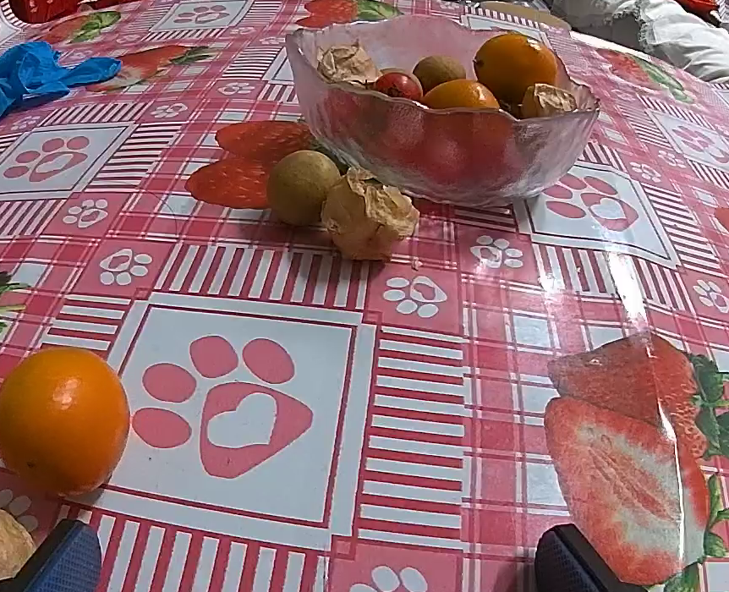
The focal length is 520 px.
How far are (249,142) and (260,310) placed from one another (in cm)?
10.6

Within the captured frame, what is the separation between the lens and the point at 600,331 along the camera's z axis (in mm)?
162

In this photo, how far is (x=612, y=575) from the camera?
0.259ft

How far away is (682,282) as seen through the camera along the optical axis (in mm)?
187

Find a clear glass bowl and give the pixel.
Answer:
(445, 139)

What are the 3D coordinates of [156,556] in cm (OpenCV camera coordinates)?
(-4.7, 5.8, 10.1)

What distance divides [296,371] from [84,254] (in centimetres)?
9.6

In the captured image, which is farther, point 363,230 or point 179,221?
point 179,221

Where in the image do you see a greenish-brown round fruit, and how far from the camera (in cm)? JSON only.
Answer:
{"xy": [303, 187], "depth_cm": 17.2}

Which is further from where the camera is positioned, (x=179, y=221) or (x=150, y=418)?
(x=179, y=221)

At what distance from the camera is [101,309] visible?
15.2 centimetres

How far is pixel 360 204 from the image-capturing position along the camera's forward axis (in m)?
0.157

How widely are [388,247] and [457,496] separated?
0.080 m

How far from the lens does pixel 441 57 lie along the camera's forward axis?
0.781ft

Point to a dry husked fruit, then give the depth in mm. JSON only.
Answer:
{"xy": [366, 213], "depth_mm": 156}

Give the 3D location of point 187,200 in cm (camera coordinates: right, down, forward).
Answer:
(-6.8, -3.9, 19.4)

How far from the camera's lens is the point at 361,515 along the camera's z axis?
113mm

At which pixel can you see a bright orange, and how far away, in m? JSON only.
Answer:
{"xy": [60, 422], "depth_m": 0.093}

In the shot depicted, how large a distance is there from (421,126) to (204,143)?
0.112 m

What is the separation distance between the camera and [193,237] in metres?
0.179

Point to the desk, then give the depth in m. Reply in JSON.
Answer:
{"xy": [310, 474], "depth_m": 0.120}

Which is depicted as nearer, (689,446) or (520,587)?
(520,587)
